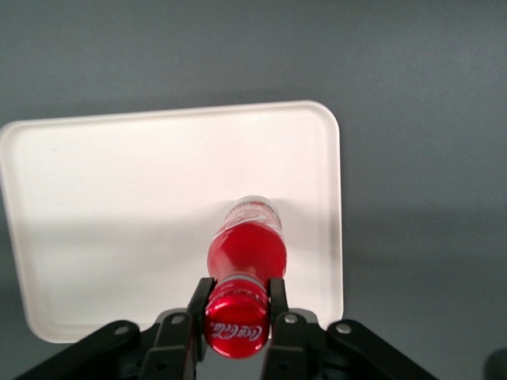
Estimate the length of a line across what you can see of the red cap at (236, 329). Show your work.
True span ≈ 3.2 cm
Edge pixels: (236, 279), (236, 358)
Span in the image = 358 − 279 = 79 px
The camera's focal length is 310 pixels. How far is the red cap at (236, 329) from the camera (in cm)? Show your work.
Distance from the camera = focal length × true span / span in the image = 310 × 3.2 / 79 = 12.6 cm
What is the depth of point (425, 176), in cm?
33.4
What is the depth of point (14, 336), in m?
0.380
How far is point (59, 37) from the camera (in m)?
0.328
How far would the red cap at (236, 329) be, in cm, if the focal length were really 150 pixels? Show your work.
Distance from the camera = focal length × true span / span in the image = 150 × 3.2 / 79 = 6.1 cm
